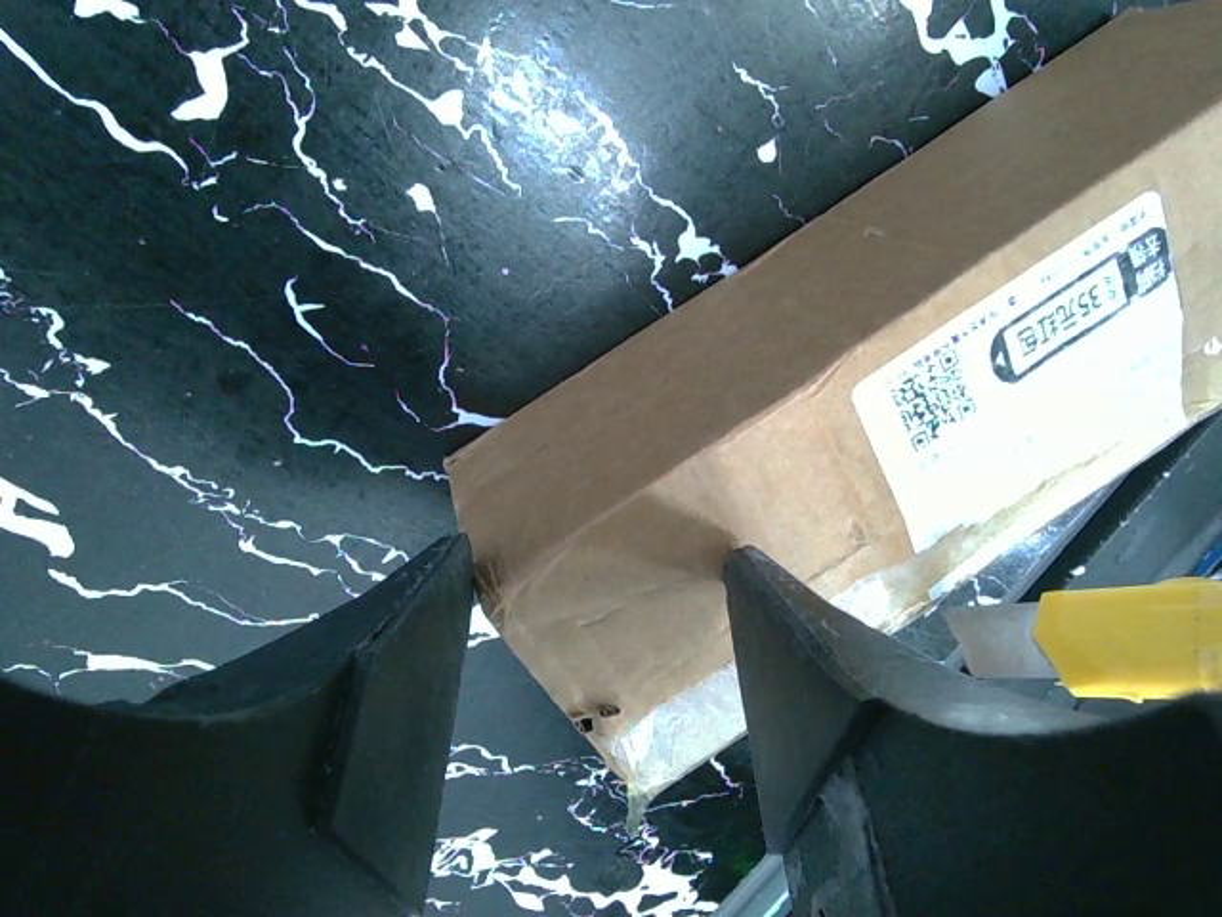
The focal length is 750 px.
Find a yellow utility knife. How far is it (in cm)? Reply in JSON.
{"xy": [1135, 640], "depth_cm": 14.2}
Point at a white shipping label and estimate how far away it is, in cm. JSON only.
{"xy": [1054, 373], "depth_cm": 15.7}
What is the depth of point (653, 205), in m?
0.193
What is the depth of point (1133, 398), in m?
0.166
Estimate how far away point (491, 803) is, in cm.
25.4
